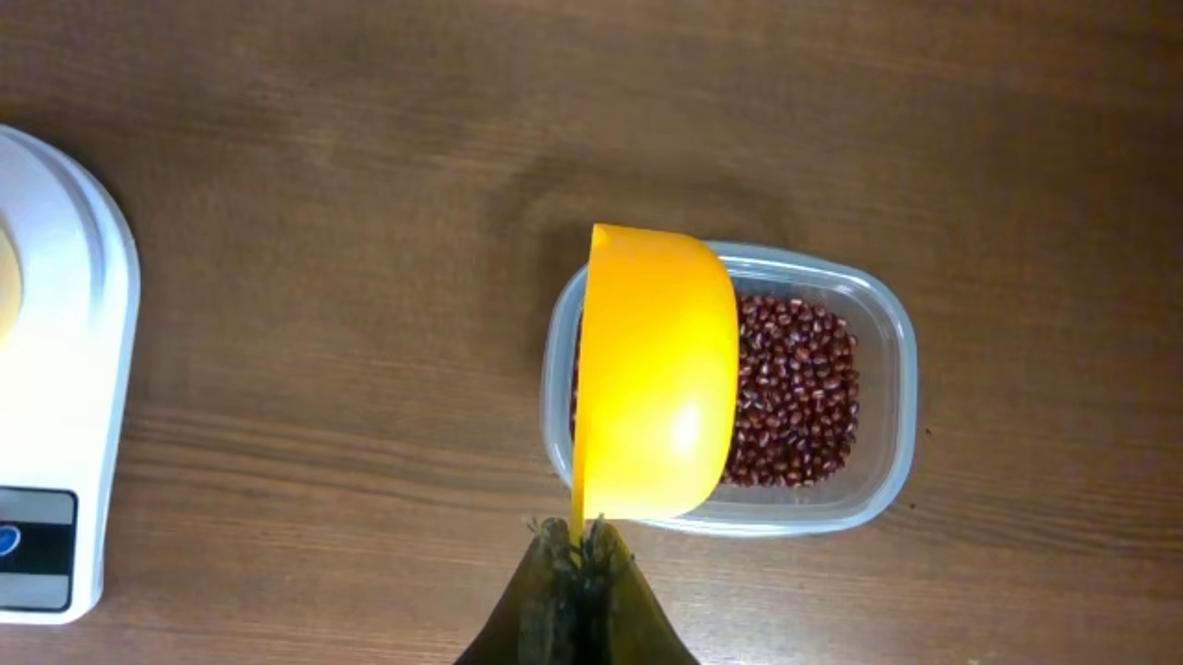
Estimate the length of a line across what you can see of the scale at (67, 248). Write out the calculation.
True size ~ 21.0 cm
Opposite edges: (69, 159), (69, 621)
Size in pixels = 621 - 159 = 462 px
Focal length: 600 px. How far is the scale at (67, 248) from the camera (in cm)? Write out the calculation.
Depth = focal length * true size / size in pixels = 600 * 21.0 / 462 = 27.3 cm
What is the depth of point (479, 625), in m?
0.30
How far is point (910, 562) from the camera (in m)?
0.33
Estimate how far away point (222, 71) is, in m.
0.31
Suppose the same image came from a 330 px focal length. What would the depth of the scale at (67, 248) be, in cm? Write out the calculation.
Depth = focal length * true size / size in pixels = 330 * 21.0 / 462 = 15.0 cm
